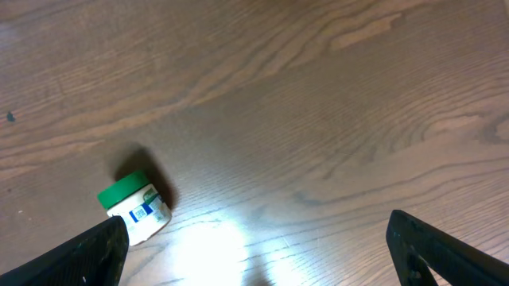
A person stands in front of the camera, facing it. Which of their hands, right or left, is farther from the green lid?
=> left
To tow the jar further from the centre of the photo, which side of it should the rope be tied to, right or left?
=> left
